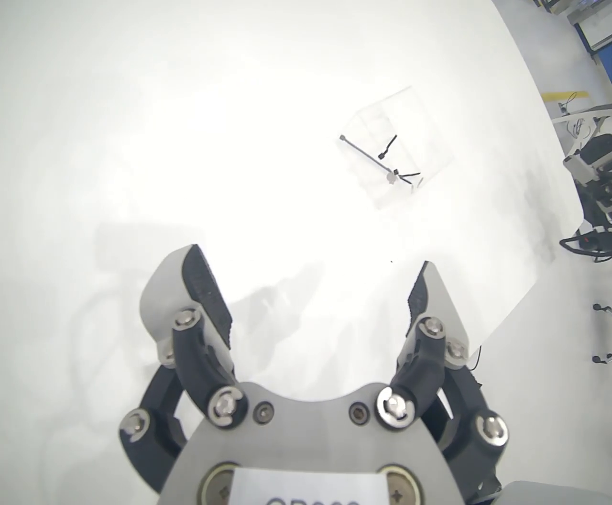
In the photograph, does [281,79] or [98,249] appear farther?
[281,79]

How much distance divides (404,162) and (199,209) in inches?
9.24

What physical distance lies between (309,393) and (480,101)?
50.2cm

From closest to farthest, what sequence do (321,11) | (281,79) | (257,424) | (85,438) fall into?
(257,424), (85,438), (281,79), (321,11)

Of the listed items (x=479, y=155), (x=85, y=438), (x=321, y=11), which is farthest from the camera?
(x=479, y=155)

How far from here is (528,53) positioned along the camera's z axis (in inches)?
81.24

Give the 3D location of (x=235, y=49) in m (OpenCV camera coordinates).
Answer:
(-0.072, -0.191, 0.206)

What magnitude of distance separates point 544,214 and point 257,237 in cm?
53.0

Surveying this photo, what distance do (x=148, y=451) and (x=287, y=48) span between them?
31.8 centimetres

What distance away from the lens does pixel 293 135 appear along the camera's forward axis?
0.723 feet

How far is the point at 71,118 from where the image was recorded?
15.0cm

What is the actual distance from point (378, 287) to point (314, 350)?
91mm

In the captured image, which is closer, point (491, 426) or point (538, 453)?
point (491, 426)

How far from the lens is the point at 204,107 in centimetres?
18.9

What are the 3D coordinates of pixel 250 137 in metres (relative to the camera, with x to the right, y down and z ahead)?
(-0.055, -0.104, 0.203)

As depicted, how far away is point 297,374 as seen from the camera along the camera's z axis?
0.641ft

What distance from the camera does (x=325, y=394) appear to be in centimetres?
20.2

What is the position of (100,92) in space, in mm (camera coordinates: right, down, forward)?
(-160, -121, 159)

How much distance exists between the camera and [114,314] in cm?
15.1

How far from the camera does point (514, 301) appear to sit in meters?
0.328

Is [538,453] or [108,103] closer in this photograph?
[108,103]

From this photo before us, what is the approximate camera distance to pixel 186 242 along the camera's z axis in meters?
0.174

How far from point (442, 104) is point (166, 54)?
1.133 ft
